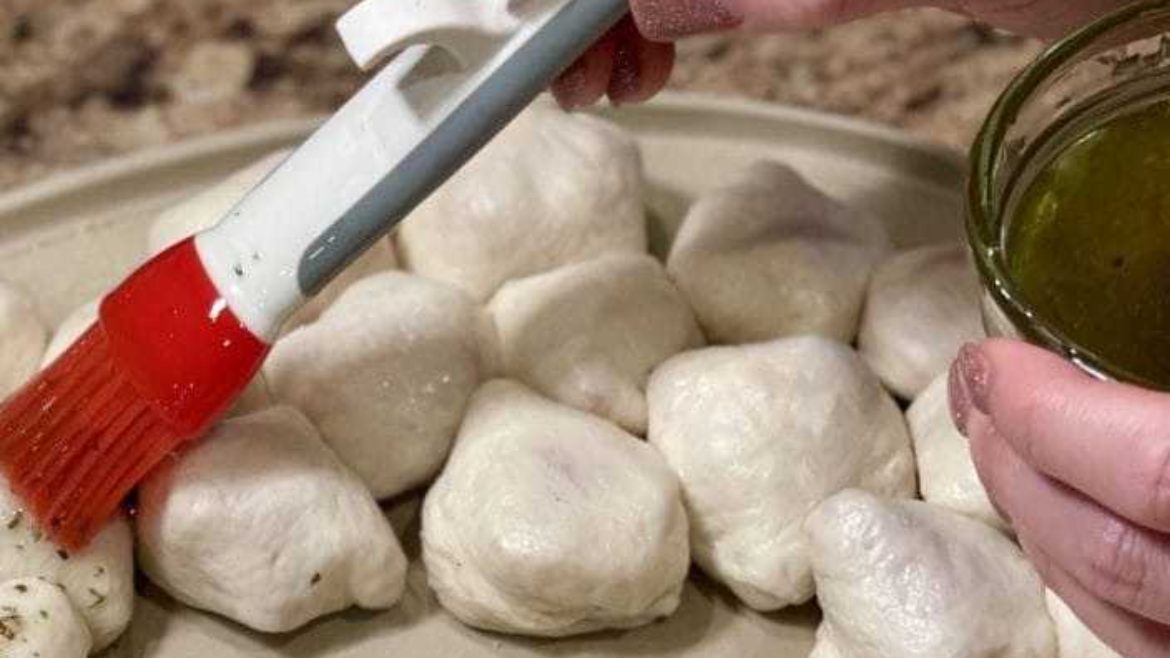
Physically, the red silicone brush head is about 0.05 meters in length.
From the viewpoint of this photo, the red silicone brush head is 0.56 meters away.
